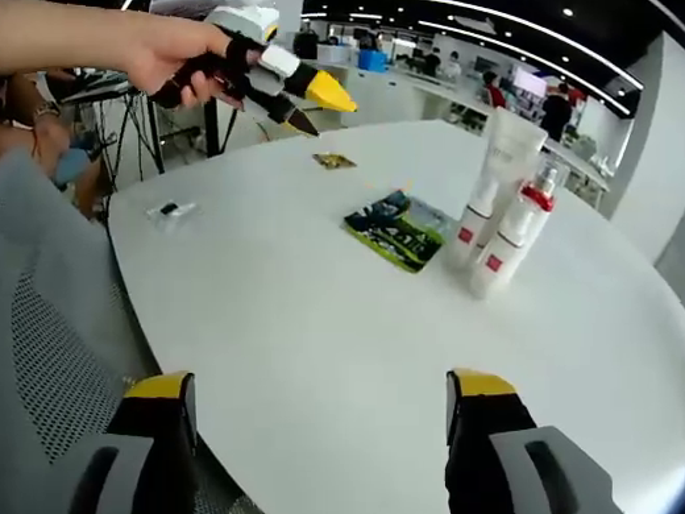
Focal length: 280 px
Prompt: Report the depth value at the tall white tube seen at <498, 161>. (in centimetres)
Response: Approximately 24.4 cm.

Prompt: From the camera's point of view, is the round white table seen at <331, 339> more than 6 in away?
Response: Yes.

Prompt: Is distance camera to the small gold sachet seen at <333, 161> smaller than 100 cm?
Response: Yes.

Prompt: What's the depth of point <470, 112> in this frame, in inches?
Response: Approximately 118.2 in.

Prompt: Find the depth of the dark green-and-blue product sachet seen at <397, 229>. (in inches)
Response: Approximately 13.7 in.

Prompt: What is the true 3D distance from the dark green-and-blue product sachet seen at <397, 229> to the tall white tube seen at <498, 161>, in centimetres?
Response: Approximately 15.3 cm.

